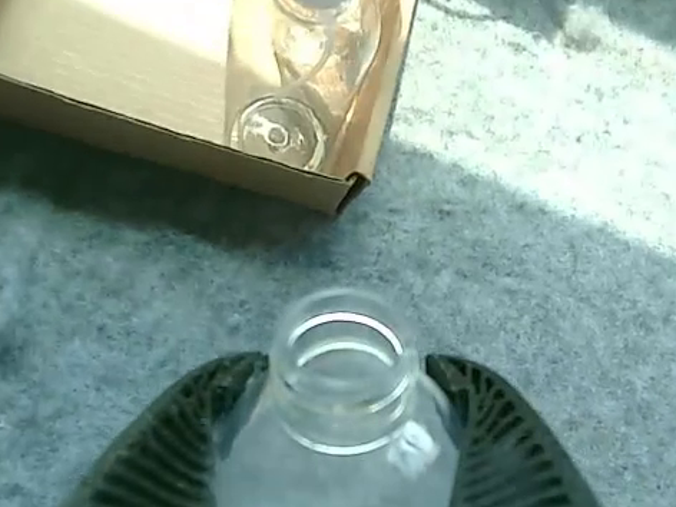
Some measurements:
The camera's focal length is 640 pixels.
Quick one: depth of the point at (59, 345)? Tell me briefly. -> Approximately 21.9 centimetres.
Say which is more distant from the camera: the point at (79, 251) or the point at (542, 225). Tell me briefly. -> The point at (542, 225), by depth.
Tell me the distance between the camera and the point at (302, 196). Tell me briefly. -> Maybe 23.5 centimetres.
distance camera the point at (605, 350)
Tell me briefly. -> 25.5 centimetres, roughly.
Less than 60 centimetres between the lens and the point at (176, 39)? -> yes
Give me the range from the camera to the point at (274, 244). Tell me briefly. -> About 24.1 centimetres.
Determine the distance from the point at (542, 225) to the point at (176, 39). Tell me briefly. -> Roughly 16.4 centimetres.
Can you measure the point at (59, 345) to the point at (274, 244)? Tell me briefly. -> Just about 7.9 centimetres.
